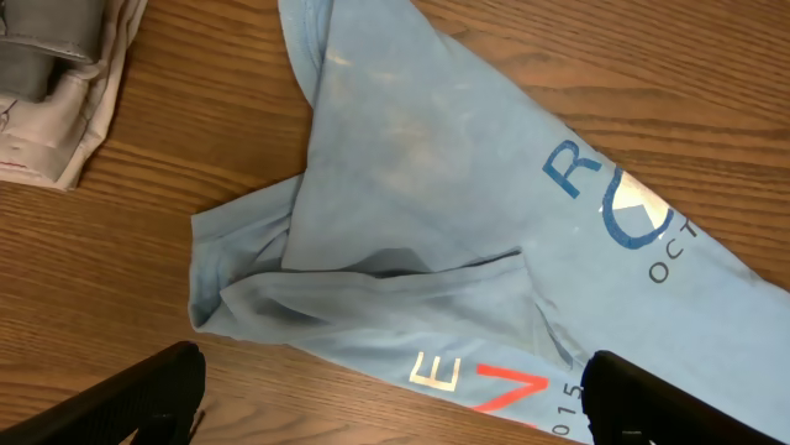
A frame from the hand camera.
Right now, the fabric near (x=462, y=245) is 7.1 in from the gripper tips.
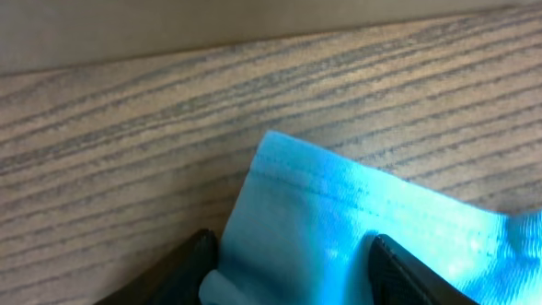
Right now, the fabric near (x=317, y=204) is 0.6 in from the gripper tips.
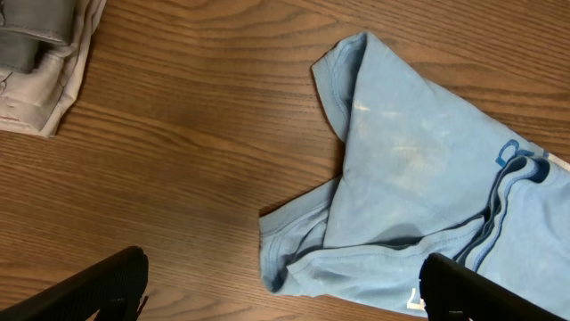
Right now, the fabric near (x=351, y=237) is 7.1 in from the gripper tips.
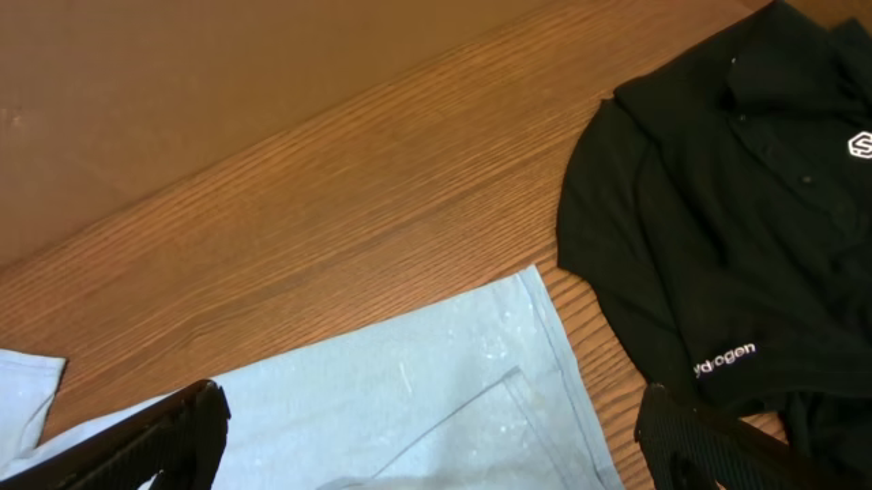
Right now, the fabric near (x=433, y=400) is 10.1 in from the gripper tips.
